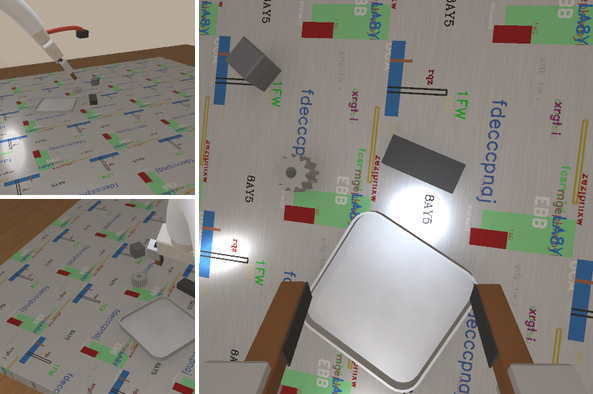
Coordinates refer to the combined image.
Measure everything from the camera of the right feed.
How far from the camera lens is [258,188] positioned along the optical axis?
25.8 cm

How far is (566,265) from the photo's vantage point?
0.219 meters

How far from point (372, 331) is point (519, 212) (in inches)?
7.33

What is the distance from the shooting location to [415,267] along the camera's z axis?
0.234 m

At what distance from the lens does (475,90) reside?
0.228 m

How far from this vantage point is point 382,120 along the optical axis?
24.0 centimetres

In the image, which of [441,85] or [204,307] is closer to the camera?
[441,85]

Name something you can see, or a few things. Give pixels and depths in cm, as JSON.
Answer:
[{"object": "gear", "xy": [290, 172], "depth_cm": 23.8}, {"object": "tray", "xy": [389, 300], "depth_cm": 23.7}, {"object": "block", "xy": [423, 163], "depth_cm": 21.9}]

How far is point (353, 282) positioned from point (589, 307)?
223mm

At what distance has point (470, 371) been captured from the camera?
231mm

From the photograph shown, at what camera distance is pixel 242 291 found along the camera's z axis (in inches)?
10.28

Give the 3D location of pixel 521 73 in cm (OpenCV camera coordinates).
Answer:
(11.8, -11.6, 22.3)

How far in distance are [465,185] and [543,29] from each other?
160mm

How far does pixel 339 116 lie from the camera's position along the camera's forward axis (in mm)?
245

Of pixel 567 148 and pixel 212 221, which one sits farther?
pixel 212 221

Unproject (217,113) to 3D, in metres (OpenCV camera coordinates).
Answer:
(-0.199, -0.093, 0.263)

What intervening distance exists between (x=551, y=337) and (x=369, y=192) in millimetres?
220
